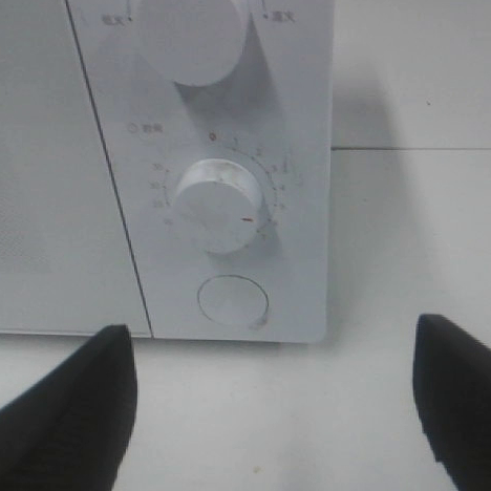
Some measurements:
Is the width of the button small enough for fingers that open to 3.3 inches? (yes/no) yes
On screen, must the timer knob move down or up to reach the button? down
Would the timer knob be too wide for fingers opened to 0.84 inches? (yes/no) yes
